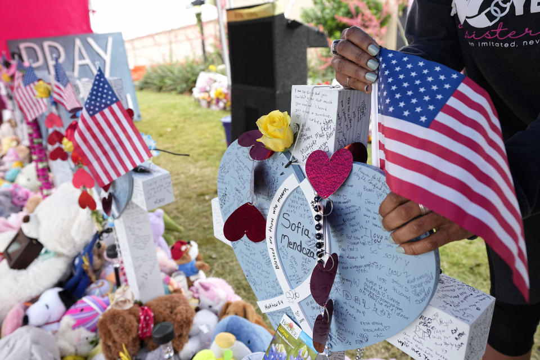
> Measured from the camera, is the pink stuffed animal near (213, 293) farther than the point at (280, 157)? Write 1 for yes and 0 for no.
1
> Estimate the distance that separates the point at (280, 157) and the pink glitter heart near (328, 170).
Approximately 10.1 centimetres.
> Between the purple foam heart near (323, 327) and the brown teddy bear near (243, 313), what's the distance?
Around 73.3 centimetres.
> Estimate depth: the brown teddy bear near (243, 313).
It's roughly 143.0 centimetres from the lens.
